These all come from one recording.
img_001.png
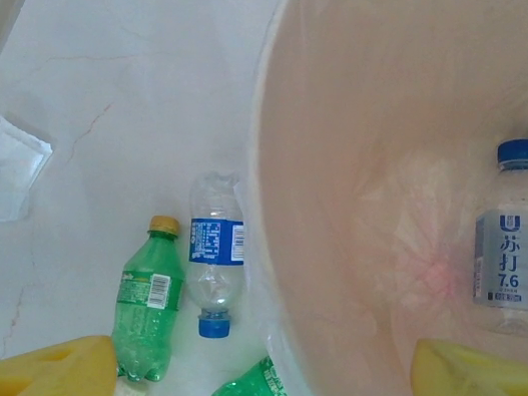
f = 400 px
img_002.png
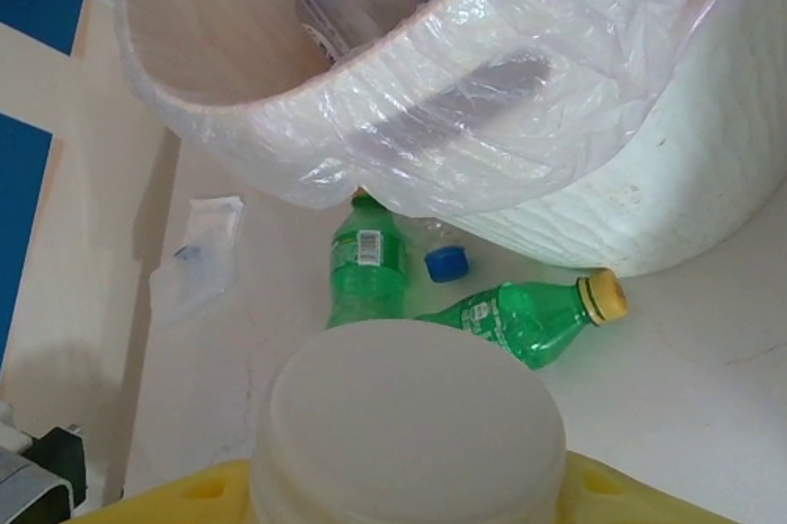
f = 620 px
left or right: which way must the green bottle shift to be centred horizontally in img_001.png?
Right.
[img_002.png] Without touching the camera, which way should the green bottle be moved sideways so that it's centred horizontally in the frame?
Left.
